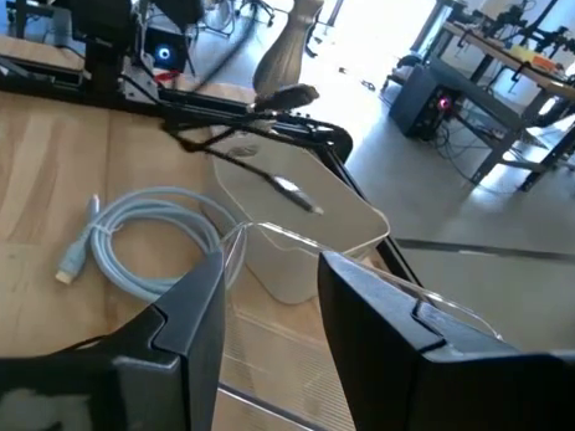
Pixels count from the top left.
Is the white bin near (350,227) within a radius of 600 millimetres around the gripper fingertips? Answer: yes
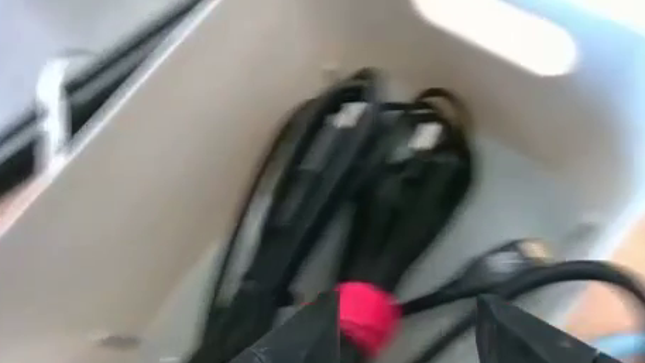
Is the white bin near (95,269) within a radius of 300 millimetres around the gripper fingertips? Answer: yes
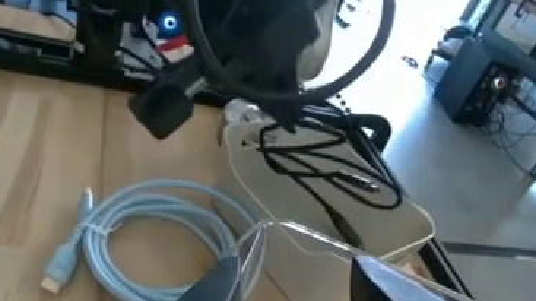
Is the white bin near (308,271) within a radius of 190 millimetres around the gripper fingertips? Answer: no
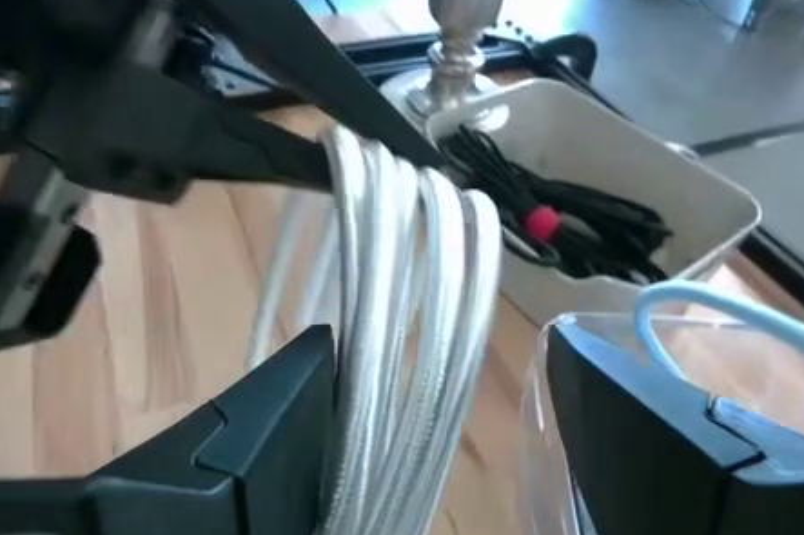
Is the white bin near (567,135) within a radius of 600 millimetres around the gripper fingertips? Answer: yes
